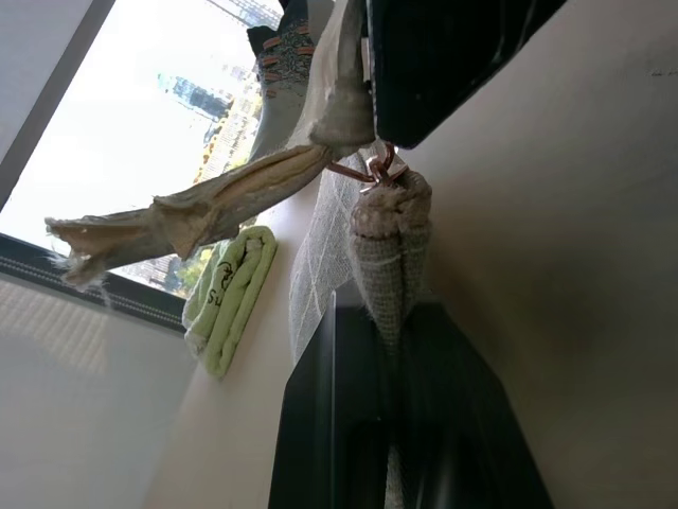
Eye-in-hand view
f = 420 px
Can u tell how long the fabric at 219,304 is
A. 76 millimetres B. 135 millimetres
B.
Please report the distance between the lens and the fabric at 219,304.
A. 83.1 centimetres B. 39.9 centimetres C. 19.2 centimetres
B.
